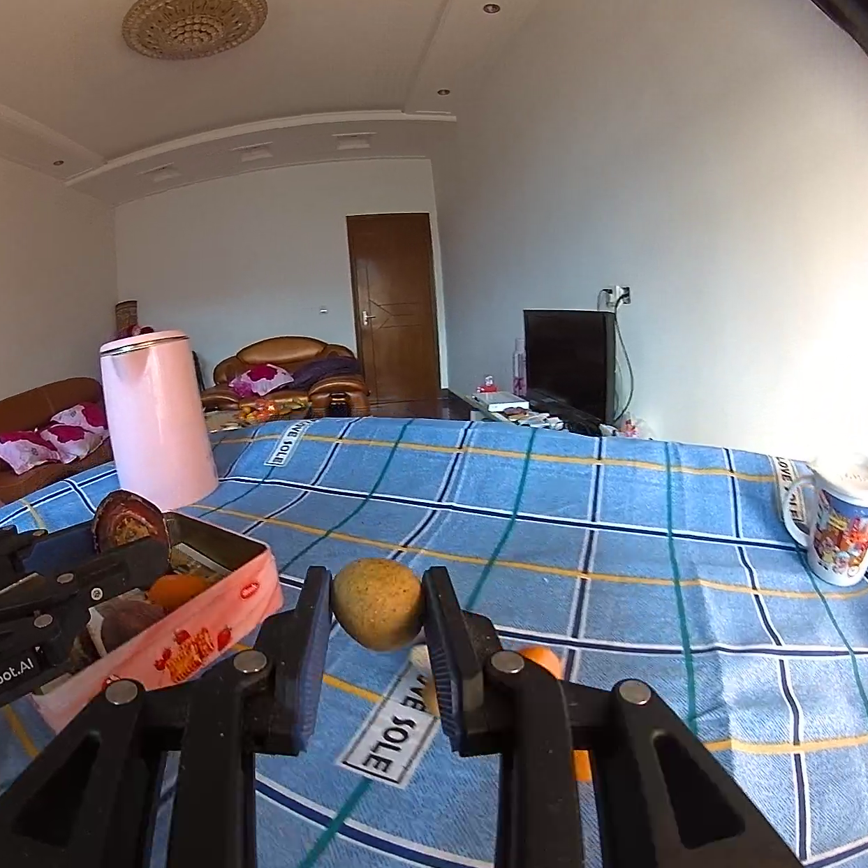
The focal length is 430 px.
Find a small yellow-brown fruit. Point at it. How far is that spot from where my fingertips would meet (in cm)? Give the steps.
Where the fingertips would meet: at (376, 587), depth ≈ 12.9 cm
Small yellow-brown fruit: at (377, 593), depth ≈ 10.7 cm
Forward = object depth − fingertip depth = 10.7 − 12.9 = -2.2 cm
Right of the fingertips ≈ 0.0 cm
Down from the fingertips ≈ -0.4 cm
Distance = √(forward² + right² + down²) = √((-2.2)² + 0.0² + (-0.4)²) = 2.2 cm
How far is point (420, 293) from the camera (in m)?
4.256
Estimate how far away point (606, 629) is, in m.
0.237
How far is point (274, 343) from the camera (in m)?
3.876
